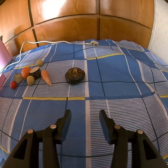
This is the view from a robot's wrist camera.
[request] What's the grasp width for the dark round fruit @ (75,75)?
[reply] 4.7 cm, roughly.
